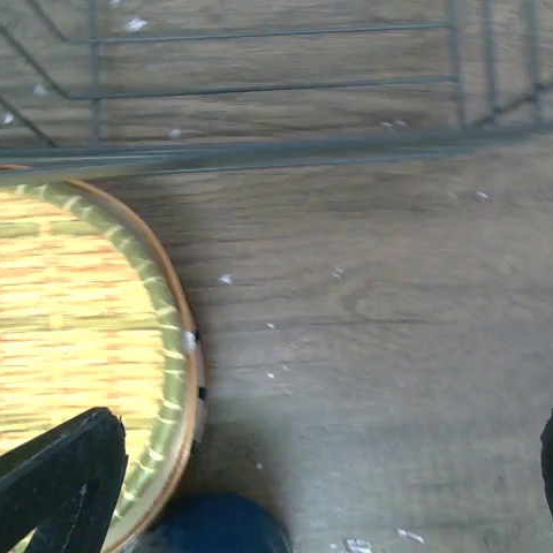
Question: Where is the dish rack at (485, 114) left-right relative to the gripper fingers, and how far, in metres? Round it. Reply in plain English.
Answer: To line the gripper up with the dish rack at (485, 114), it needs to move 0.09 metres right.

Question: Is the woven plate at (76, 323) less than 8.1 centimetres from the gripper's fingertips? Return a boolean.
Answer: False

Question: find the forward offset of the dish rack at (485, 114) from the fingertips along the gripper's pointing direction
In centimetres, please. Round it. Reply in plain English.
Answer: Looking down the gripper's axis, the fingertips are behind the dish rack at (485, 114) by 21 centimetres.

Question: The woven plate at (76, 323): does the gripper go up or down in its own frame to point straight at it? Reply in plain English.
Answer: In the gripper's own frame, the vertical direction toward the woven plate at (76, 323) is down.

